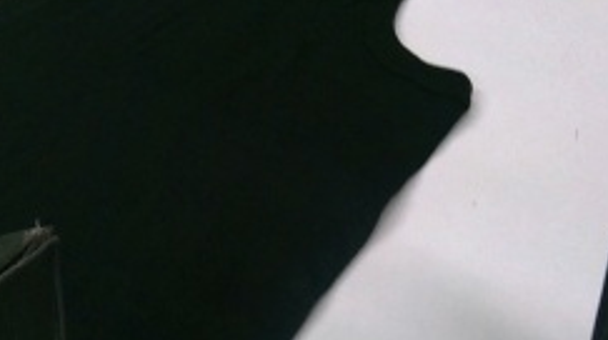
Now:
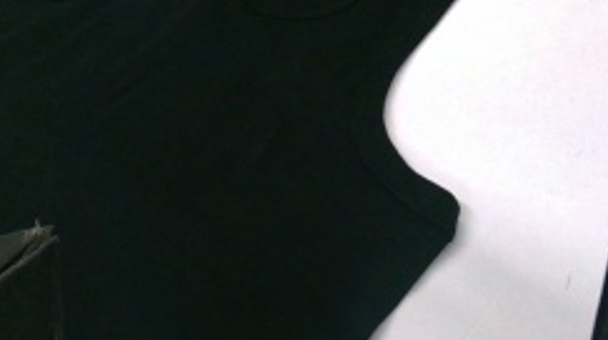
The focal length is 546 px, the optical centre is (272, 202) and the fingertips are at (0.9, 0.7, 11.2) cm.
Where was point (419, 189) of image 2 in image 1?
[434, 75]
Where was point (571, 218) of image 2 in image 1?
[573, 87]
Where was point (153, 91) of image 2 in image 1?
[180, 30]
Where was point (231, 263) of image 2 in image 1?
[265, 144]
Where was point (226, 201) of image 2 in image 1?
[256, 100]
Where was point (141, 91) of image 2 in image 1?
[168, 31]
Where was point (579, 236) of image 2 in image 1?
[582, 100]
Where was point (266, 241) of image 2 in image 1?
[296, 125]
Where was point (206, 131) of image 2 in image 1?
[232, 53]
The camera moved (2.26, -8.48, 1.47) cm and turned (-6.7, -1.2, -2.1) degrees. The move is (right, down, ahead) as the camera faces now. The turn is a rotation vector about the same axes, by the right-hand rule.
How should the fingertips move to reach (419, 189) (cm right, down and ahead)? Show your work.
In image 1: (434, 75)
Lens distortion: small
With the camera's turn undone = (434, 75) rotated by (6.7, 1.2, 2.1) degrees = (458, 11)
Disparity in y = 11 - 189 = -178 px
Pixels from centre = 11 - 202 = -191 px
Depth = (focal length × move down - pixels from centre × move ahead) / disparity = (546 × (-8.48) - (-191) × 1.47) / (-178) = (-4630.08 - (-280.77)) / (-178) = -4349.31 / (-178) = 24.4 cm
Right of the camera = (x - centre x) × depth / focal length = (419 - 272) × 24.4 / 546 = 6.6 cm
Down from the camera = (y - centre y) × depth / focal length = (189 - 202) × 24.4 / 546 = -0.6 cm
From the fingertips = (right, down, depth) - fingertips = (6.6, -0.6, 24.4) - (0.9, 0.7, 11.2) = (5.7, -1.3, 13.2) cm
Between the fingers? no
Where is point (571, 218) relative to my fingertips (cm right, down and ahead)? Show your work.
In image 1: (573, 87)
Lens distortion: small
With the camera's turn undone = (573, 87) rotated by (6.7, 1.2, 2.1) degrees = (603, 28)
Disparity in y = 28 - 218 = -190 px
Pixels from centre = 28 - 202 = -174 px
Depth = (focal length × move down - pixels from centre × move ahead) / disparity = (546 × (-8.48) - (-174) × 1.47) / (-190) = (-4630.08 - (-255.78)) / (-190) = -4374.3 / (-190) = 23.0 cm
Right of the camera = (x - centre x) × depth / focal length = (571 - 272) × 23.0 / 546 = 12.6 cm
Down from the camera = (y - centre y) × depth / focal length = (218 - 202) × 23.0 / 546 = 0.7 cm
From the fingertips = (right, down, depth) - fingertips = (12.6, 0.7, 23.0) - (0.9, 0.7, 11.2) = (11.7, 0.0, 11.8) cm
Between the fingers? no
